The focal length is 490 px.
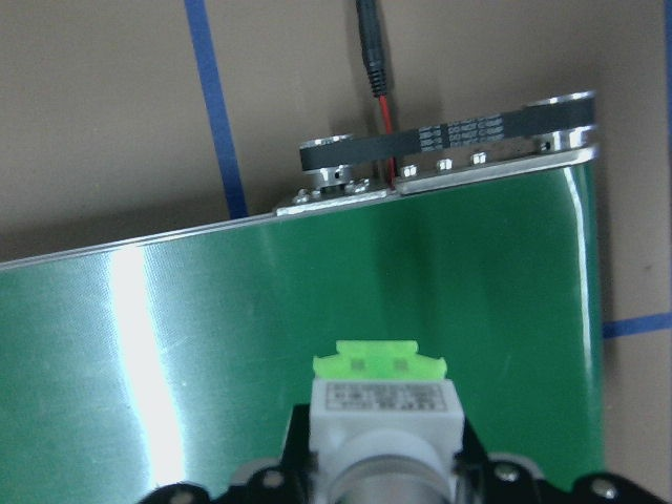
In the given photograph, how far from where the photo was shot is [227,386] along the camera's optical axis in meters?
0.212

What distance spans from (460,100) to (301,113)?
0.082m

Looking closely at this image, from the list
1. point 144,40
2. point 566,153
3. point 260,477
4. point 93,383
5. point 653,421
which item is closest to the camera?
point 260,477

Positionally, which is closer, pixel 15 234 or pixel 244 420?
pixel 244 420

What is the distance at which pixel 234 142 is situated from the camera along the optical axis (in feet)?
0.835

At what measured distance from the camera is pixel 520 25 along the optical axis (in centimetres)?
24.2

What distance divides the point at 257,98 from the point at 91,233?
0.117m

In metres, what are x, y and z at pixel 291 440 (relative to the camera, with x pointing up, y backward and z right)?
(-0.052, -0.132, -0.013)

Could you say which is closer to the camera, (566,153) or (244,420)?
(566,153)

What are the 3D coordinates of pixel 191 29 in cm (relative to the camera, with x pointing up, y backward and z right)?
(11.1, -24.2, -7.4)

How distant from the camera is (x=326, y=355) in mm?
209

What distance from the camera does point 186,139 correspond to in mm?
254

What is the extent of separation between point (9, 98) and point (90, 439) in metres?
0.177

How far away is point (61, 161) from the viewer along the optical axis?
25.6cm

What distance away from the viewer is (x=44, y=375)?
0.211 meters

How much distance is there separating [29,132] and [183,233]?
0.125 meters

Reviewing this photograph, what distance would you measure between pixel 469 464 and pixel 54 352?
0.589 ft

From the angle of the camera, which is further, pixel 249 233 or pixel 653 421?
pixel 653 421

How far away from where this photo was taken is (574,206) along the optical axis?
0.193m

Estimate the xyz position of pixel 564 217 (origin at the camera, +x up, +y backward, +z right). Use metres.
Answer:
(0.013, -0.194, 0.090)

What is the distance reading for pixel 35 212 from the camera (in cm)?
26.2

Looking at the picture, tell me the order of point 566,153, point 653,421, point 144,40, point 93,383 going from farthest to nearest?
point 653,421, point 144,40, point 93,383, point 566,153

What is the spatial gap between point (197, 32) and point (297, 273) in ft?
0.449
